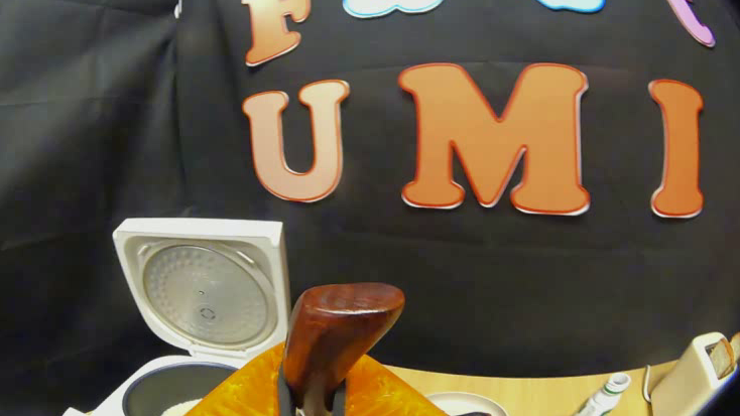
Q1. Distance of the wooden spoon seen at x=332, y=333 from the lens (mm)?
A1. Roughly 80 mm

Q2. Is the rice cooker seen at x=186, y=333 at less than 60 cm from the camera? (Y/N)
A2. Y

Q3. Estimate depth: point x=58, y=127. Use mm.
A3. Roughly 590 mm

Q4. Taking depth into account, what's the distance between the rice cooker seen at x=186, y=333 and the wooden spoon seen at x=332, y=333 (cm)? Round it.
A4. Roughly 43 cm

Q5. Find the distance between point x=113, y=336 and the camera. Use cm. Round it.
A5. Roughly 70 cm

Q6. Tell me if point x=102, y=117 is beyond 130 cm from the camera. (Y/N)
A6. N

